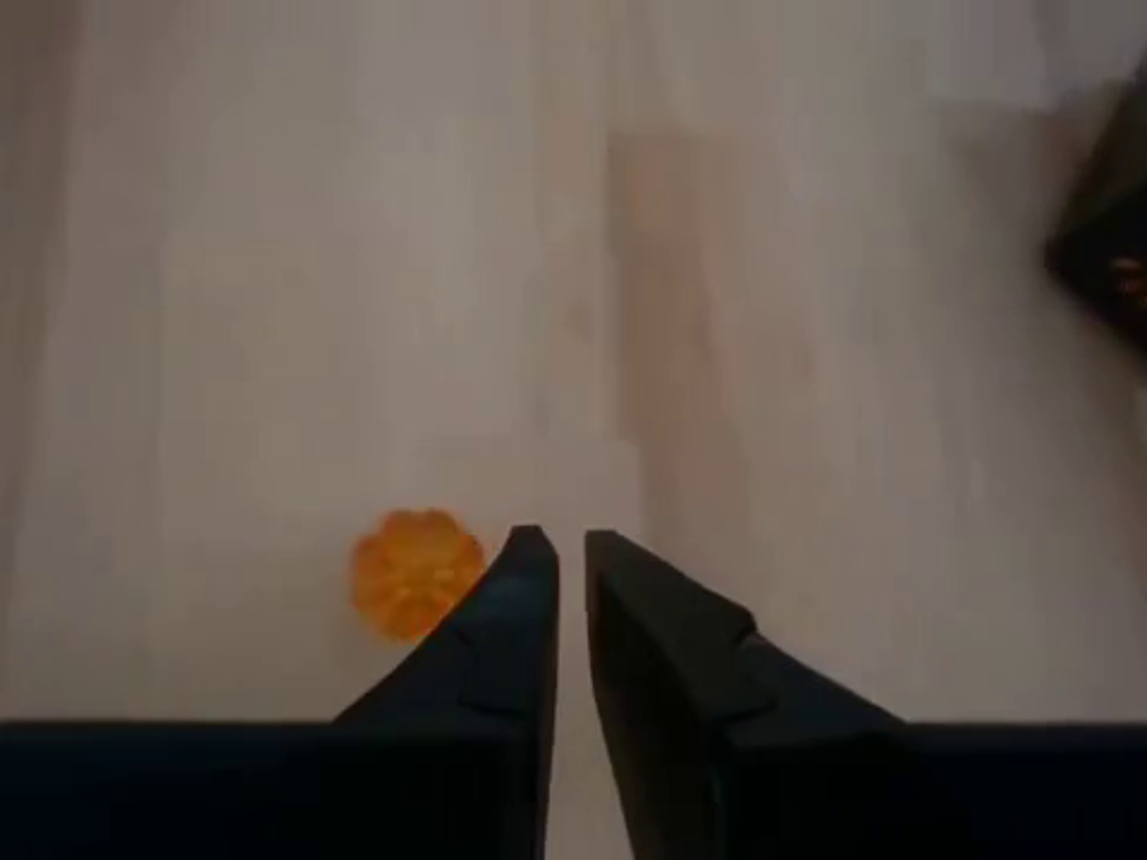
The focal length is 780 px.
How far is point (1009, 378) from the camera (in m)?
0.190
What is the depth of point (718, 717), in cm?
6.2
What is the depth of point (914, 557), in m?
0.172
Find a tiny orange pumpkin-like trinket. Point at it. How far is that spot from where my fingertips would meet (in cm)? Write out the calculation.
Where the fingertips would meet: at (588, 572), depth ≈ 11.0 cm
Tiny orange pumpkin-like trinket: at (419, 562), depth ≈ 13.9 cm
Ahead = object depth − fingertip depth = 13.9 − 11.0 = 2.9 cm
Right of the fingertips ≈ -2.8 cm
Down from the fingertips ≈ 0.3 cm
Straight-line distance = √(ahead² + right² + down²) = √(2.9² + (-2.8)² + 0.3²) = 4.0 cm
